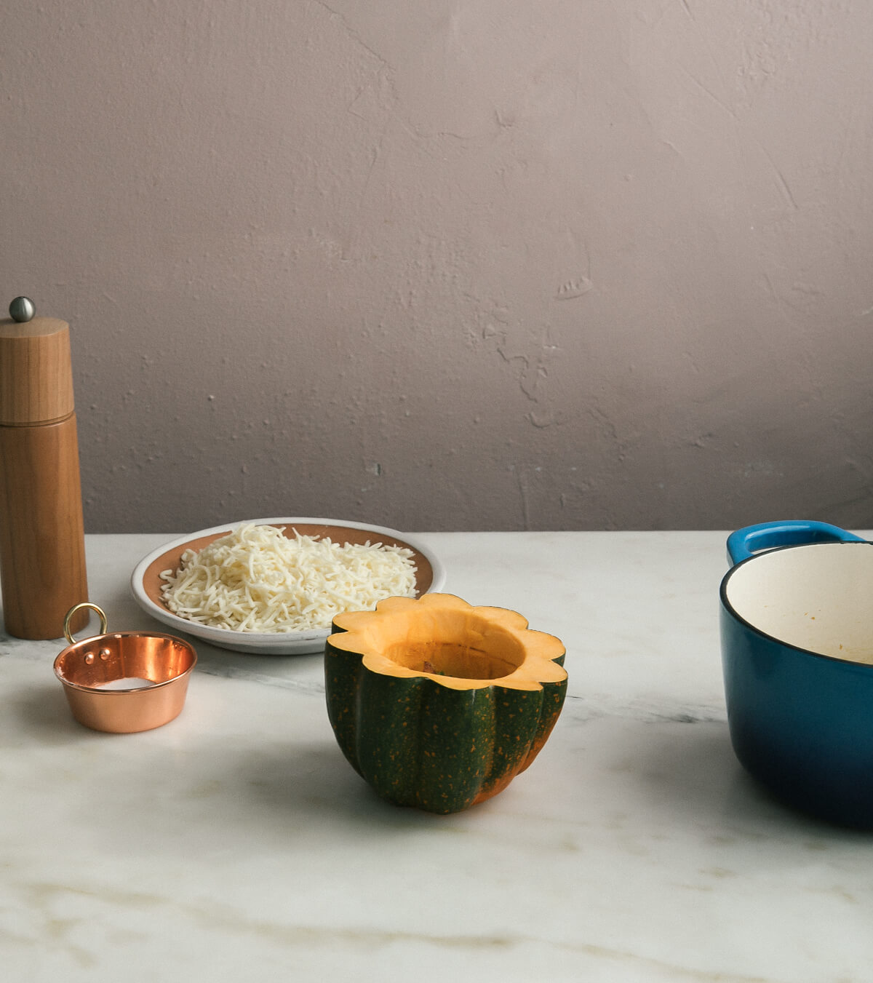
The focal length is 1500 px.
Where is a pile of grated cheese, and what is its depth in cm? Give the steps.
Position in the image: (284, 580)
Opposite edges: (162, 588), (414, 572)
Size in pixels = sqrt((414 - 162)^2 + (588 - 572)^2) = 253 px
Real size ≈ 15.8 cm
Distance from the camera = focal length * real size / size in pixels = 1500 * 15.8 / 253 = 93.7 cm
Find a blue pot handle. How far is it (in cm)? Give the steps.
Position in the image: (783, 537)
Opposite edges: (727, 543), (861, 537)
Size in pixels = sqrt((861 - 727)^2 + (543 - 537)^2) = 134 px
Real size ≈ 7.8 cm
Distance from the camera = focal length * real size / size in pixels = 1500 * 7.8 / 134 = 87.3 cm
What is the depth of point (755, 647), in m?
0.75
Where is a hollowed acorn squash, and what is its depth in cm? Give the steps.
Position in the image: (441, 698)
Opposite edges: (327, 690), (562, 703)
Size in pixels = sqrt((562 - 327)^2 + (703 - 690)^2) = 235 px
Real size ≈ 11.9 cm
Distance from the camera = focal length * real size / size in pixels = 1500 * 11.9 / 235 = 76.0 cm
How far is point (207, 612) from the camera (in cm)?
91.8
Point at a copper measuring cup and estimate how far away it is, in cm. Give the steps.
Position in the image: (124, 677)
Opposite edges: (54, 666), (187, 686)
Size in pixels = sqrt((187 - 54)^2 + (686 - 666)^2) = 134 px
Real size ≈ 7.7 cm
Distance from the camera = focal length * real size / size in pixels = 1500 * 7.7 / 134 = 86.2 cm
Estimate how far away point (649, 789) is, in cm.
80.0
